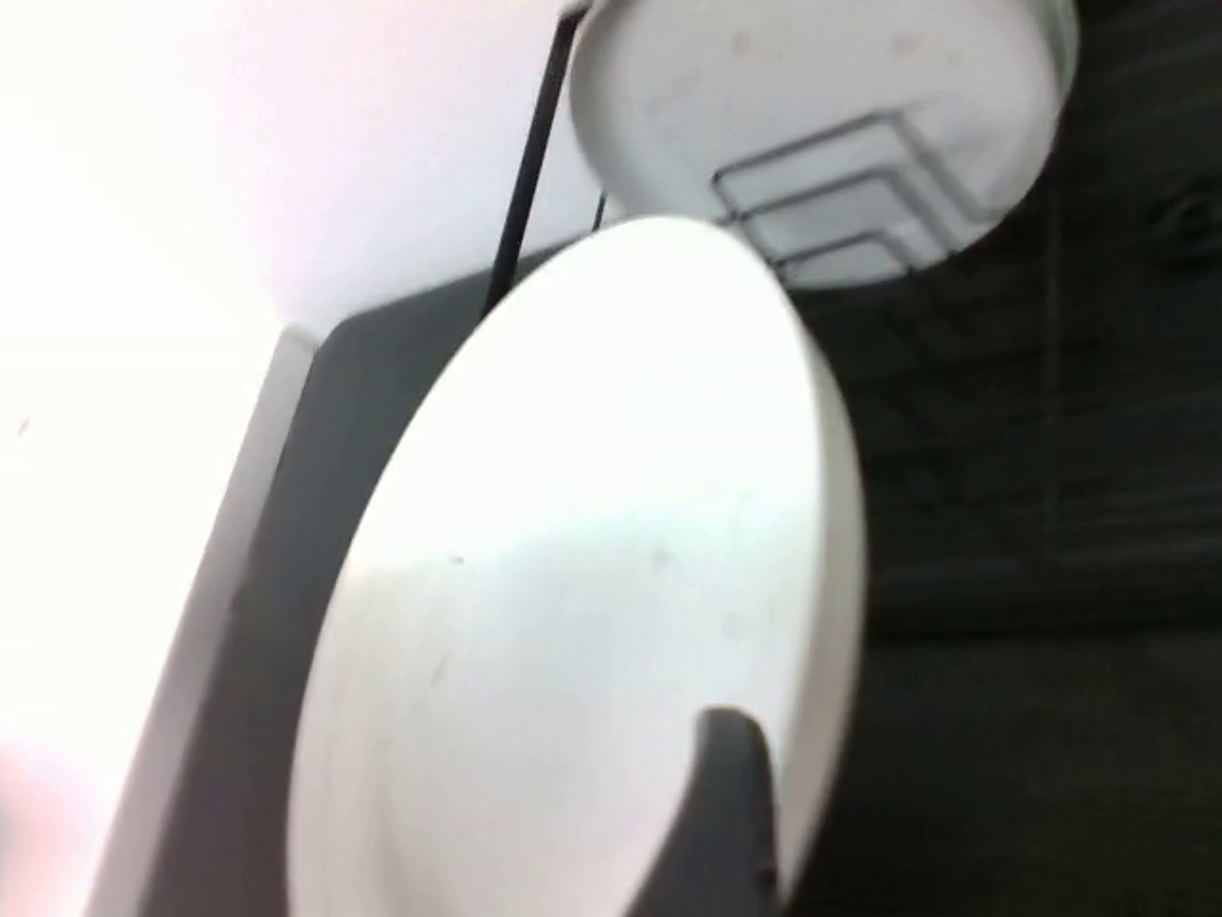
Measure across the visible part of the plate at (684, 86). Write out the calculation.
Actual size: about 18.8 cm
Edges: (579, 143), (1051, 143)
Size in pixels = 1051 - 579 = 472 px
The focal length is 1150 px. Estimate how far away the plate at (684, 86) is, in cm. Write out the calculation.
Distance from the camera = focal length * actual size / size in pixels = 1150 * 18.8 / 472 = 45.8 cm
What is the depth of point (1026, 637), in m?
0.411
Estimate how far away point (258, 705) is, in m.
0.662
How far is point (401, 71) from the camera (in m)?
0.651
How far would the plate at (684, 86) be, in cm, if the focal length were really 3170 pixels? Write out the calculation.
Distance from the camera = focal length * actual size / size in pixels = 3170 * 18.8 / 472 = 126.3 cm
